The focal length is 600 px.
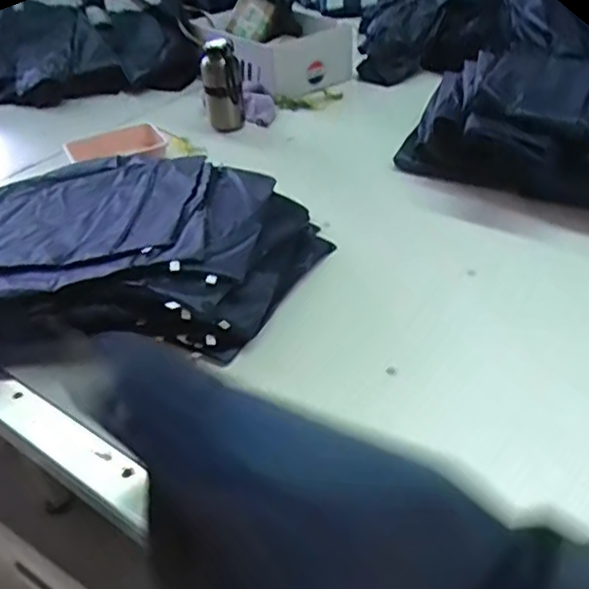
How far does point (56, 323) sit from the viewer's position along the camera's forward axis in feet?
2.323

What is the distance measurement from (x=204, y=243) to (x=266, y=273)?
0.282 ft

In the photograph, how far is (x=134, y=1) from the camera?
1781 mm

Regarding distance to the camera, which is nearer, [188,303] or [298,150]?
[188,303]

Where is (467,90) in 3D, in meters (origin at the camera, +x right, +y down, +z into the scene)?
(0.294, -0.347, 1.025)

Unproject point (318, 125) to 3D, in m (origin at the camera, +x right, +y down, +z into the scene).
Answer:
(0.049, -0.349, 1.246)

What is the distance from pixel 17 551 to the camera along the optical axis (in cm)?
110.0

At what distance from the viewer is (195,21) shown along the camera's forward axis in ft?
4.845

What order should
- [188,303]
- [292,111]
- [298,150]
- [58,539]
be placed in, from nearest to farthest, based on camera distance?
[188,303] → [298,150] → [292,111] → [58,539]

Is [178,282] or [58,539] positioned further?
[58,539]

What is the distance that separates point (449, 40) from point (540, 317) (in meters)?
0.853

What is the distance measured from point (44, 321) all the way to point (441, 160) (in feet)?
2.244

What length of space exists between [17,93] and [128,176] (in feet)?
2.831

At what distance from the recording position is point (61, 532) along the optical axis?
4.696 feet

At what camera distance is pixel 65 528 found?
1.422 metres

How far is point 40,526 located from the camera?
1423 mm

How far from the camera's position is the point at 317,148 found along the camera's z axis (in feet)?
3.795

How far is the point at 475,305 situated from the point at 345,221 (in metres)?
0.264

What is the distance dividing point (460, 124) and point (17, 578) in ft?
3.675

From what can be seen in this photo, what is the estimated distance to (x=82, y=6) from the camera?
1.831 m

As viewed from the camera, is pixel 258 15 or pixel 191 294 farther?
pixel 258 15

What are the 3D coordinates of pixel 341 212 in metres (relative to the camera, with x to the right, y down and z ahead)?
(0.075, -0.131, 0.966)

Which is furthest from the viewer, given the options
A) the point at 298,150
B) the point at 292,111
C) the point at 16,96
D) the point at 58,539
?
the point at 16,96
